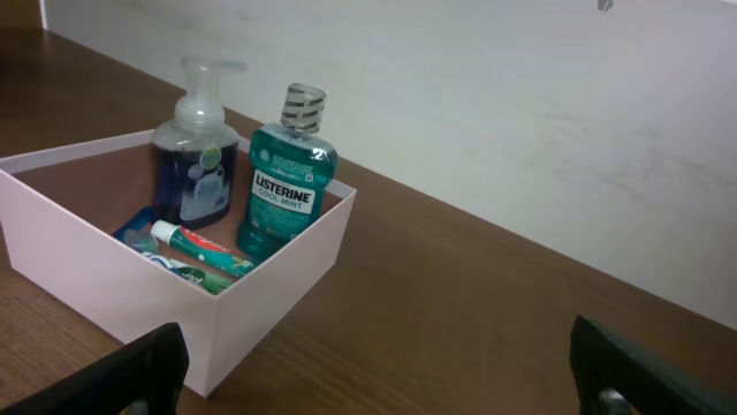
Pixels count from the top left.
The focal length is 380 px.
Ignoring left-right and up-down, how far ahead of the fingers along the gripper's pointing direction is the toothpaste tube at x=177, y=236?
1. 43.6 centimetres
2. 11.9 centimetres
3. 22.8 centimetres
3
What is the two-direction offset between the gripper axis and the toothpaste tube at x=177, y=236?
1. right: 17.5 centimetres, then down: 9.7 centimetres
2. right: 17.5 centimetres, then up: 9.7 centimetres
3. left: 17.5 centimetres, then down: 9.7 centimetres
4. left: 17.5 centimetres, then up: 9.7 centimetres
3
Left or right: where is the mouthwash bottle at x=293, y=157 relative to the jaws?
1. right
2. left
2
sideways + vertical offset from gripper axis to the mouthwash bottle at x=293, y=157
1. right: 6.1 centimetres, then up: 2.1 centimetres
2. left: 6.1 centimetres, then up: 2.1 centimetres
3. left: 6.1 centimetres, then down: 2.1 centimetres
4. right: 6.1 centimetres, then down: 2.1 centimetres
3
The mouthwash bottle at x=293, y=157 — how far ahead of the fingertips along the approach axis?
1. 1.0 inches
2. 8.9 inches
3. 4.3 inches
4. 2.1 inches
2
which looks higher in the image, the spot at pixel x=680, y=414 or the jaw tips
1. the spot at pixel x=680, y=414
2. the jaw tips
2
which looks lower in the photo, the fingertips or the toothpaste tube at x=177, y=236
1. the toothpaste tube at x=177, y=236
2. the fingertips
2
